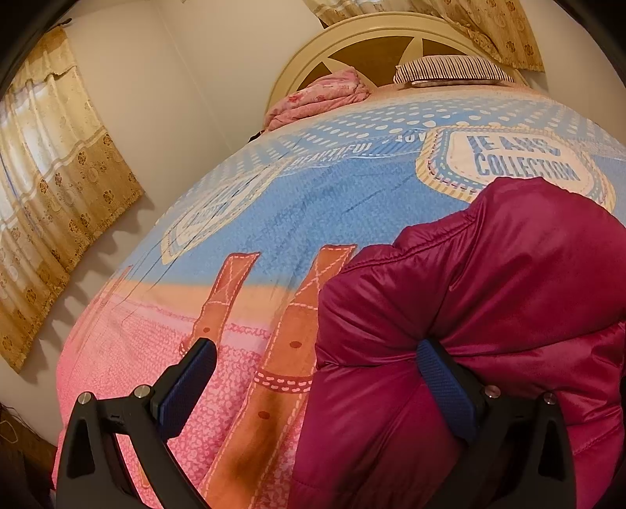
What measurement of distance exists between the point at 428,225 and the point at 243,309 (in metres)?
0.177

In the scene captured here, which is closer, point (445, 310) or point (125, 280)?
point (445, 310)

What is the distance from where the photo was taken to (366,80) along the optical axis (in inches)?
45.68

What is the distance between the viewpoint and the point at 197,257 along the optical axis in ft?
1.106

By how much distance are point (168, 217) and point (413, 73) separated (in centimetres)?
127.0

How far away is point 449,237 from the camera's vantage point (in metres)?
0.086

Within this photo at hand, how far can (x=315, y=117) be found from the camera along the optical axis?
2.968 ft

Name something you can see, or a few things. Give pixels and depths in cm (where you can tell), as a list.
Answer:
- striped pillow (450, 71)
- magenta puffer jacket (489, 298): 7.5 cm
- pink folded blanket (317, 98): 98.9 cm
- bedspread (297, 204): 31.4 cm

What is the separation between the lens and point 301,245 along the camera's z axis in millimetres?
252

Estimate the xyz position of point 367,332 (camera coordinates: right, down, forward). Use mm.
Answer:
(24, 29, 107)

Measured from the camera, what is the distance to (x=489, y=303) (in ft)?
0.247

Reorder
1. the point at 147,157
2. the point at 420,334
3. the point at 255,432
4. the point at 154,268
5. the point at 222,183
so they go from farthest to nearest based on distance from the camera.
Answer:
the point at 147,157 > the point at 222,183 > the point at 154,268 > the point at 255,432 > the point at 420,334

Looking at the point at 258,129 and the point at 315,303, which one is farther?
the point at 258,129

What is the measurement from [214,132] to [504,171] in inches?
87.77

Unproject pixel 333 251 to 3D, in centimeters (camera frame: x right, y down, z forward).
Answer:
(1.7, -1.8, 22.6)

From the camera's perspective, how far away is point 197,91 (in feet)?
4.951

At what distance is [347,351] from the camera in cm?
11.2

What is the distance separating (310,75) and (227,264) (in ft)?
5.305
